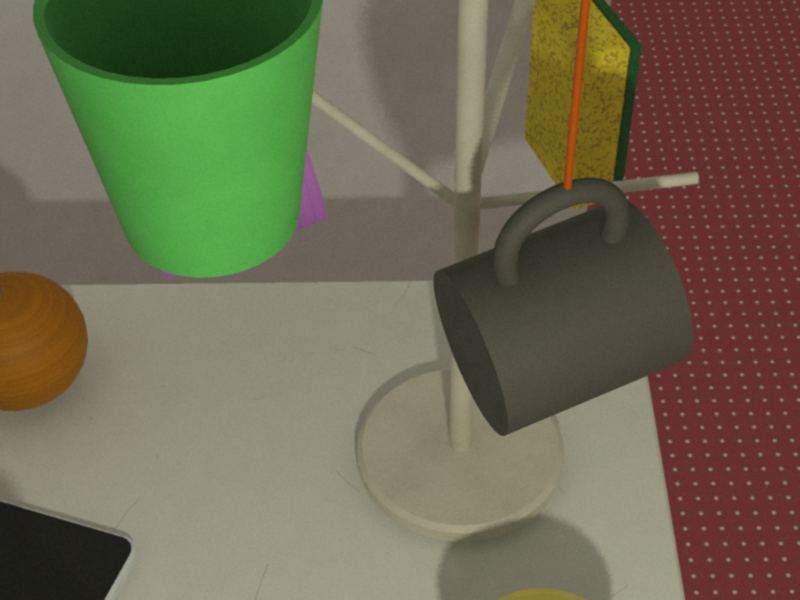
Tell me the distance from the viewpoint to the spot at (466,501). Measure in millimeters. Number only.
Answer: 741
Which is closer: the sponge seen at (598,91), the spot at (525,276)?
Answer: spot at (525,276)
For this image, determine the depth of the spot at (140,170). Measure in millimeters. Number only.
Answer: 405
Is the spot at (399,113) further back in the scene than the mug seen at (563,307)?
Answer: yes
